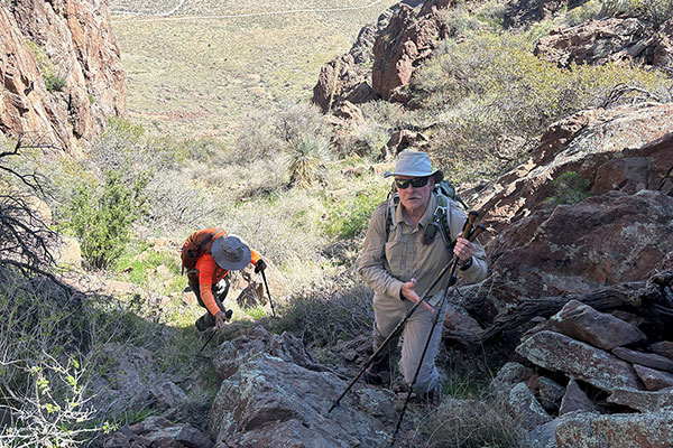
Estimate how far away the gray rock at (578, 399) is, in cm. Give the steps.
Endpoints: (571, 378), (571, 412)
True size ~ 19.5 cm
Size in the image = 412 - 378 = 34 px
Focal length ~ 480 px
Distance = focal length * true size / size in the image = 480 * 19.5 / 34 = 275.3 cm
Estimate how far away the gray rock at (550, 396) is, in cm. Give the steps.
Endpoints: (550, 378), (550, 412)
True size ~ 20.8 cm
Size in the image = 412 - 378 = 34 px
Distance = focal length * true size / size in the image = 480 * 20.8 / 34 = 293.6 cm
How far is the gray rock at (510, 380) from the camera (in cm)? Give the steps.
Endpoints: (491, 394), (529, 368)
True size ~ 32.0 cm
Size in the image = sqrt((529 - 491)**2 + (394 - 368)**2) = 46 px
Distance = focal length * true size / size in the image = 480 * 32.0 / 46 = 333.9 cm
